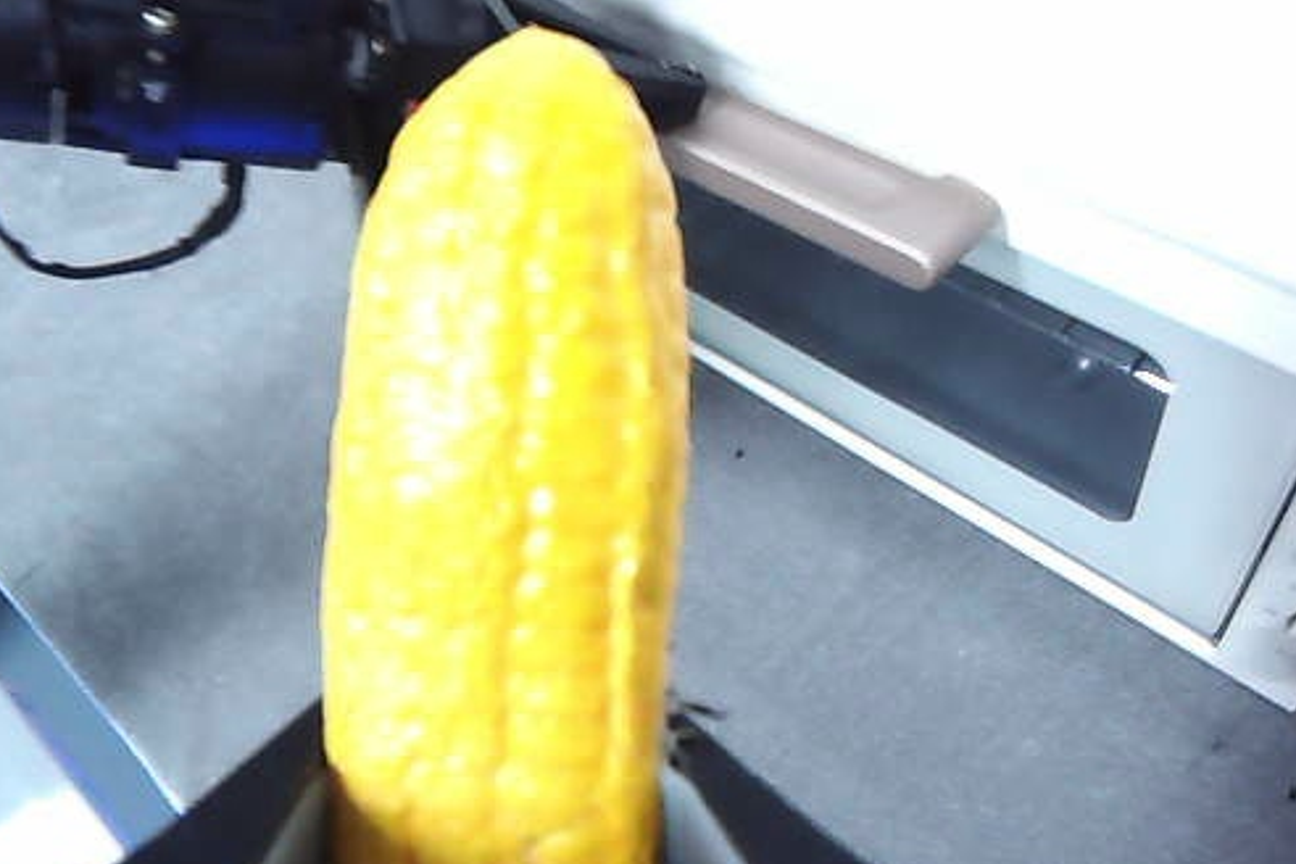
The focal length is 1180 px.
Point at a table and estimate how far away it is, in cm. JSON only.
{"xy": [870, 715], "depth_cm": 41.5}
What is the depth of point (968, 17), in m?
0.272
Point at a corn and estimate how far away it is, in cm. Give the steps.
Location: (507, 586)
Edge pixels: (322, 581), (675, 583)
Span in pixels = sqrt((675 - 322)^2 + (583 - 581)^2) = 353 px
Physical span ≈ 3.2 cm
Distance = focal length * physical span / span in pixels = 1180 * 3.2 / 353 = 10.7 cm
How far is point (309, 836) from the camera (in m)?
0.105
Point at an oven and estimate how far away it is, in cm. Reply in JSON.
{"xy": [1054, 375], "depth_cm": 32.3}
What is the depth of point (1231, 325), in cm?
25.8
